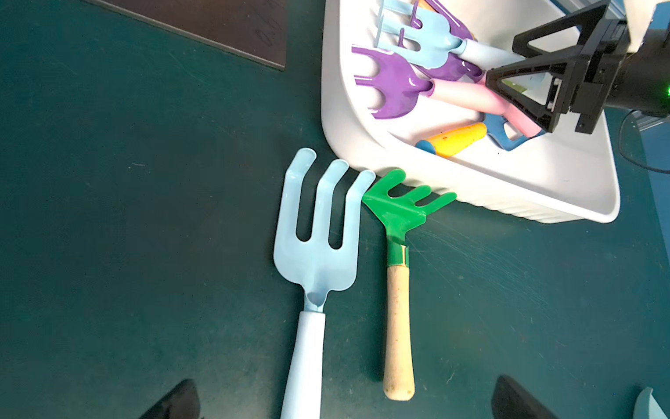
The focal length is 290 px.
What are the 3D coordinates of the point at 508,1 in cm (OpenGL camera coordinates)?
(20.3, 22.7, -33.4)

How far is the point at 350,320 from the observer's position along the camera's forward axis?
220 mm

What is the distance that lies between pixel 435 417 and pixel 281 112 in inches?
10.10

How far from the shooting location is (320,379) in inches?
7.31

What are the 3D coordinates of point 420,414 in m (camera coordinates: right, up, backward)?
(0.067, -0.150, -0.229)

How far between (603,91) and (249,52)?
0.894 feet

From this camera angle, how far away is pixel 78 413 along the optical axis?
5.93 inches

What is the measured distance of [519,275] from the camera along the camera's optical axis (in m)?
0.32

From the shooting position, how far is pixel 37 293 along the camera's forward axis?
15.3cm

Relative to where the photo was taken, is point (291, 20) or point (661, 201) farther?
point (661, 201)

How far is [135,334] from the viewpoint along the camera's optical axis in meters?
0.17

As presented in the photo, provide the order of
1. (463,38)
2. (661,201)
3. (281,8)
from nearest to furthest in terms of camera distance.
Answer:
1. (281,8)
2. (463,38)
3. (661,201)

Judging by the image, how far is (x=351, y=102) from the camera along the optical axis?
7.04 inches

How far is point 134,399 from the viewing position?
0.524 feet

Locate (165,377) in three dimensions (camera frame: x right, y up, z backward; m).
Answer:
(-0.093, -0.086, -0.167)

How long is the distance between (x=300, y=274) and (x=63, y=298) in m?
0.12

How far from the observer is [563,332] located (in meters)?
0.33

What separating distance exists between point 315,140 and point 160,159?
10.7 centimetres

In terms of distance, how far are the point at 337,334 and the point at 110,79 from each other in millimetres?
213

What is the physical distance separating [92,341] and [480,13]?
1.486ft

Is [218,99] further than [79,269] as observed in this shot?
Yes

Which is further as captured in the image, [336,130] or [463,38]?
[463,38]

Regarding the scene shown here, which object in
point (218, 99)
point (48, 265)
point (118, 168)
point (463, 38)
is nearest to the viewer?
point (48, 265)
